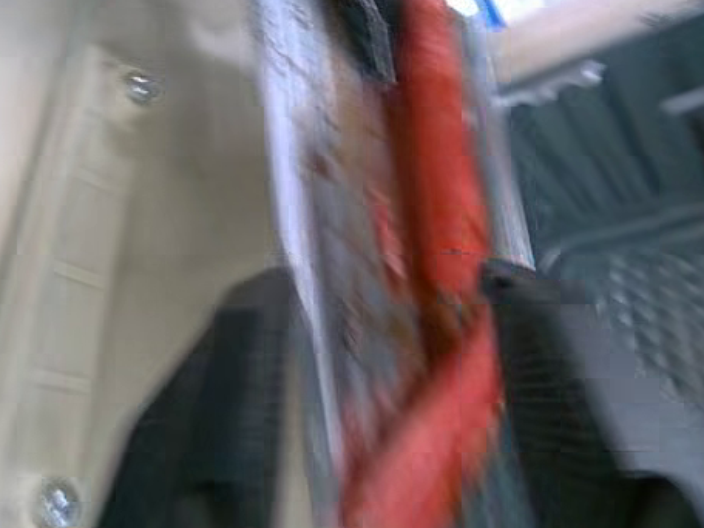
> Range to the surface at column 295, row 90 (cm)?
About 13 centimetres
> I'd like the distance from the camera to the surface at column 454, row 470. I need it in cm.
About 12 centimetres
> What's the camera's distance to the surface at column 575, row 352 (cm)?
About 7 centimetres
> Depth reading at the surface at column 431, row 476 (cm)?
About 11 centimetres
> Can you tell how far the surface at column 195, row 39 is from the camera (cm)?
About 25 centimetres
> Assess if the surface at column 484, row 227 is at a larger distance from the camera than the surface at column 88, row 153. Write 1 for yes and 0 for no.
0
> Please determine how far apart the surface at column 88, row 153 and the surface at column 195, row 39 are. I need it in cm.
About 8 centimetres
